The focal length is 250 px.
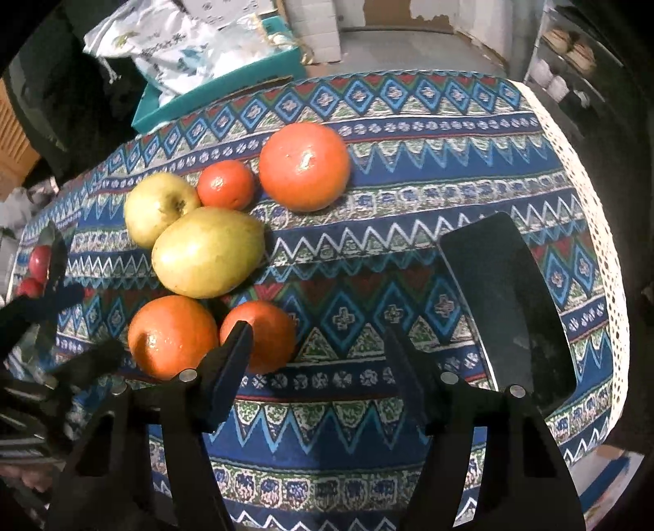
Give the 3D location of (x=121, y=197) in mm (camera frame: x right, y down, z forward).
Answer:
(-237, -81, 231)

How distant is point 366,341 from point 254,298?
8.5 cm

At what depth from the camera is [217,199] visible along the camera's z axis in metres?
0.177

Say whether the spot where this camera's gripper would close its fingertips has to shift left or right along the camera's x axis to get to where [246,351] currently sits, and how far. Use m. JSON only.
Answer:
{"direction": "left", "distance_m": 0.032}

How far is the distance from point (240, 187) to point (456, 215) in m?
0.166

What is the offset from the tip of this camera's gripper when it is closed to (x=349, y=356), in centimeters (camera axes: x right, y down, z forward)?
(2.0, 2.3, 2.5)

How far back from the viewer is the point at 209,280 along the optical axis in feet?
0.464

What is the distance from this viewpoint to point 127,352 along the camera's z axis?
17.4cm

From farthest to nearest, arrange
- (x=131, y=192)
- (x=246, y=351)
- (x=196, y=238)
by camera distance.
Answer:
(x=131, y=192)
(x=196, y=238)
(x=246, y=351)

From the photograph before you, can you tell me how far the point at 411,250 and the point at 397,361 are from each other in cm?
9.8

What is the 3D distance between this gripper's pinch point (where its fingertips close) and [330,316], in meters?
0.039

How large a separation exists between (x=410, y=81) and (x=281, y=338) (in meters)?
0.265

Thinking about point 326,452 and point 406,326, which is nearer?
point 326,452

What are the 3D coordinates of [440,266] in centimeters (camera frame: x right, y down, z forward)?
(8.8, 0.1, 16.3)

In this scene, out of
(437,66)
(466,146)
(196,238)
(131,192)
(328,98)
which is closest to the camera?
(196,238)

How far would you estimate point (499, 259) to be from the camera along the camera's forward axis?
143 millimetres

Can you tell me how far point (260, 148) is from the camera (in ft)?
0.705

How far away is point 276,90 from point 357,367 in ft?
0.884

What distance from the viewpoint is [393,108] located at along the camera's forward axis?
7.88 inches

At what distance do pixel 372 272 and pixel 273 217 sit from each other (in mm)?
89

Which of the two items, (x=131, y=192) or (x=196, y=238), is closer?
(x=196, y=238)

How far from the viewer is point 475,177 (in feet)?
0.574

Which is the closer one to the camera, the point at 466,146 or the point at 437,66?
the point at 466,146

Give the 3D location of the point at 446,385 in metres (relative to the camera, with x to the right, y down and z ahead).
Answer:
(0.043, 0.040, 0.068)

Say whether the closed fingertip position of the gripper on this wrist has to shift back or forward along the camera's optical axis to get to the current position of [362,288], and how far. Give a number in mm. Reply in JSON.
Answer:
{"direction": "forward", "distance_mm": 41}

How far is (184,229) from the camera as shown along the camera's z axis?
13.8cm

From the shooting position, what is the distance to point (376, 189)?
19.1 centimetres
